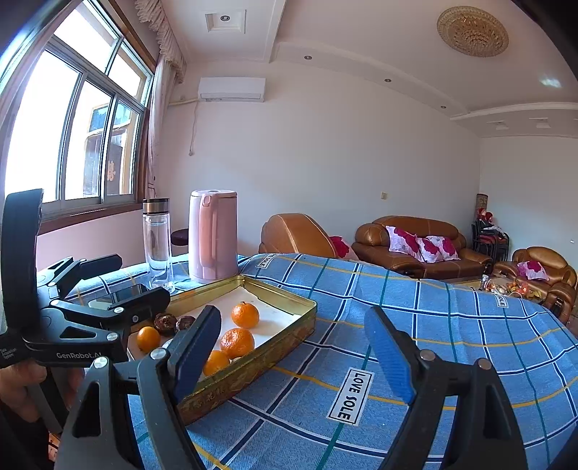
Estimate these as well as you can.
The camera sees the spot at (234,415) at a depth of 18 centimeters.
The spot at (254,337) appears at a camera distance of 33 centimeters.
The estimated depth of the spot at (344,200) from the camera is 274 centimeters.
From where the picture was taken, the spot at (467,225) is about 322 centimeters away.
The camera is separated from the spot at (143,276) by 47 centimeters.
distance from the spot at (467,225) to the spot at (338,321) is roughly 434 centimeters
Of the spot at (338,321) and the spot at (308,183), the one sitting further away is the spot at (308,183).
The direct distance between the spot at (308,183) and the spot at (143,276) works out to 238 centimeters.
